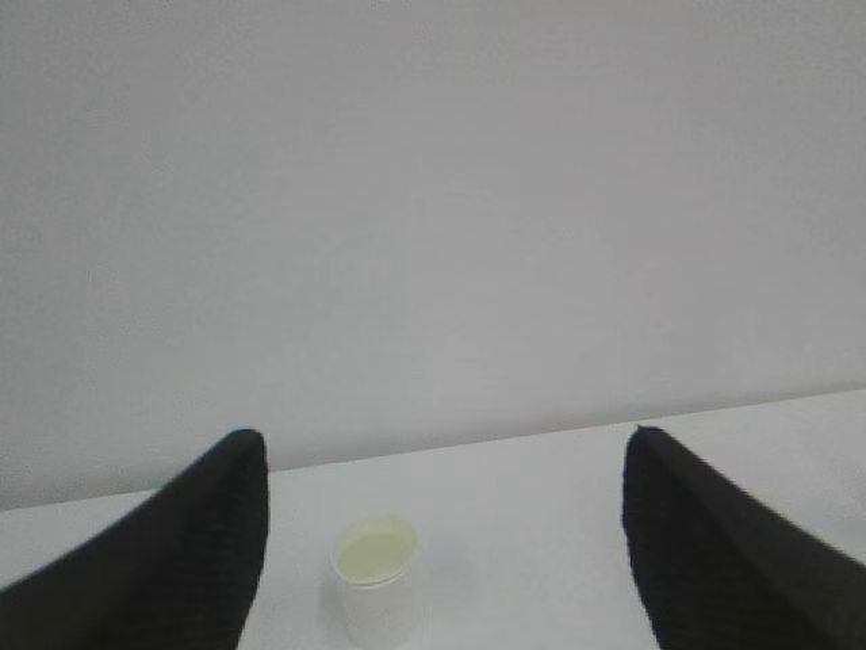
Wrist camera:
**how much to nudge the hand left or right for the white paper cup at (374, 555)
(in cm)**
left: 4.8 cm

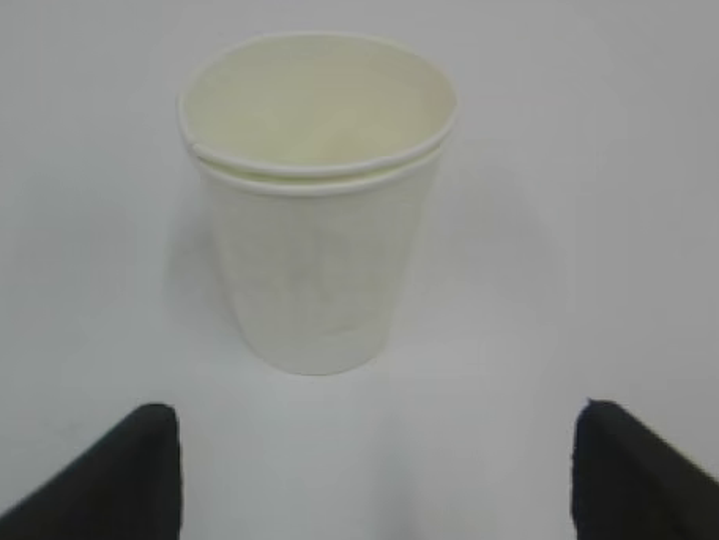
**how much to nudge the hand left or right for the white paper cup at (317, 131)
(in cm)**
left: 1.8 cm

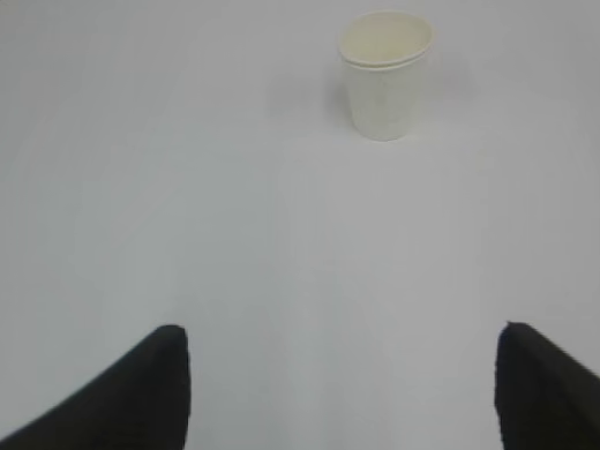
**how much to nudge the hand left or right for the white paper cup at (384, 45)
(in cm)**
right: 3.9 cm

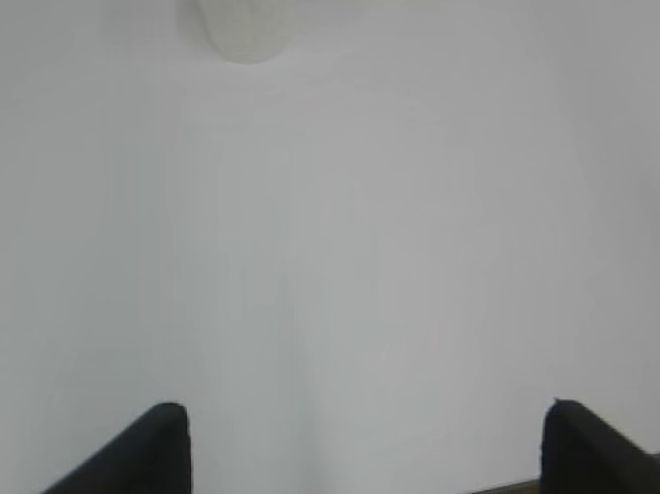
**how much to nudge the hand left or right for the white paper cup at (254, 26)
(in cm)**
left: 6.8 cm

